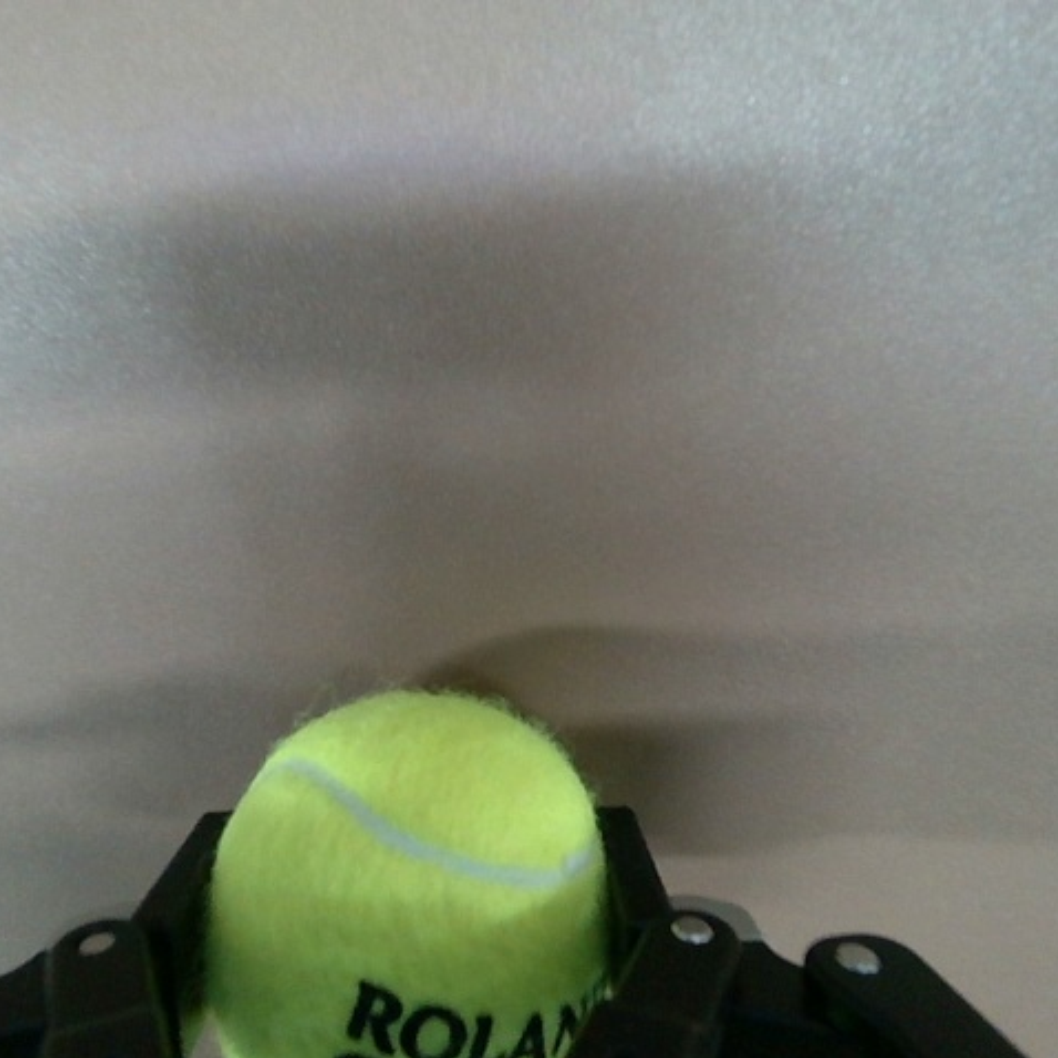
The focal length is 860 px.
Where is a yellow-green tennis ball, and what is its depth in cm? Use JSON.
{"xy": [408, 906], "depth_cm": 11.1}
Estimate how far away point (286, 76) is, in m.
0.130
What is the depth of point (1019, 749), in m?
0.147
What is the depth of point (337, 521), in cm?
15.4
